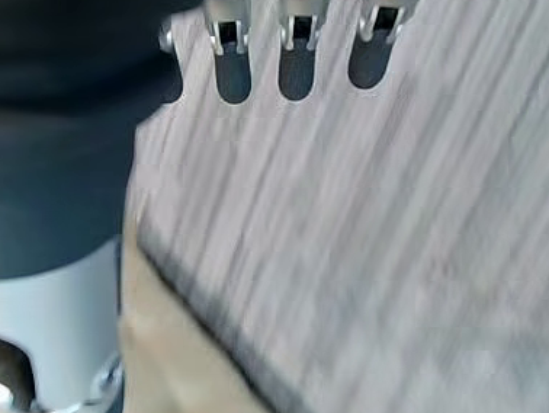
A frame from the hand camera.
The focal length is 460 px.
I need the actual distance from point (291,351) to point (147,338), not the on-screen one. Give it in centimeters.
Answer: 27.0 cm
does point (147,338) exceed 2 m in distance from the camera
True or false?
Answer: False
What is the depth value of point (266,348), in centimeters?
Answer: 84.8 cm
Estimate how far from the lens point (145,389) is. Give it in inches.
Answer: 29.1 in
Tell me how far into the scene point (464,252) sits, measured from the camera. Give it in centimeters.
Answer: 64.1 cm
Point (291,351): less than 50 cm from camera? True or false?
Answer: False
